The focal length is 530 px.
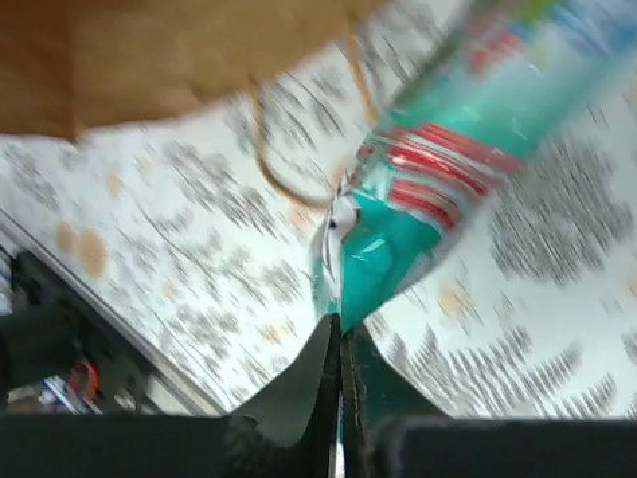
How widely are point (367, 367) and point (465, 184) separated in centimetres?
5.5

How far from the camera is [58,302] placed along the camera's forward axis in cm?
44.5

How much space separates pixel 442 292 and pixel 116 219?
26.6 cm

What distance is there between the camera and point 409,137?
12.9 centimetres

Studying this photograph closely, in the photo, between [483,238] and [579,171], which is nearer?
[579,171]

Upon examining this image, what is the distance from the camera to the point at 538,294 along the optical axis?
220 mm

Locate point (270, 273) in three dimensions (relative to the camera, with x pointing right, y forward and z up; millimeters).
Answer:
(-28, 312, -20)

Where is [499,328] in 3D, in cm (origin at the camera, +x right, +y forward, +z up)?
(8.1, 23.2, -4.0)

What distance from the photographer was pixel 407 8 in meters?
0.242

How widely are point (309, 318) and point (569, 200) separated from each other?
15.2cm

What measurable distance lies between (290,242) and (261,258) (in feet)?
0.084

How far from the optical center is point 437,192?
0.127 meters

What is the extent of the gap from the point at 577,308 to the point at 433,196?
121 millimetres

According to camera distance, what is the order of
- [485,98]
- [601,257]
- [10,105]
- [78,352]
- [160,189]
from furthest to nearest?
[78,352], [160,189], [10,105], [601,257], [485,98]

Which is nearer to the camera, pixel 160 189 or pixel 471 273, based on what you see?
pixel 471 273

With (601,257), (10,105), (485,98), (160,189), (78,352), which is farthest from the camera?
(78,352)

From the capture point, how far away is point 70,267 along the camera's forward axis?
0.451 meters

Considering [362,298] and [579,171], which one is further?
[579,171]

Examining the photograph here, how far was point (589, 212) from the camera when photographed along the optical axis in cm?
20.4

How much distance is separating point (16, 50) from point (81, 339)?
22.2 cm

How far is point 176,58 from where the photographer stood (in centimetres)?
32.5

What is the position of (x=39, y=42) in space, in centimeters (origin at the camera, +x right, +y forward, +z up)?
(-16.5, 32.3, 11.7)

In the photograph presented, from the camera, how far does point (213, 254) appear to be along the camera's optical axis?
0.341m
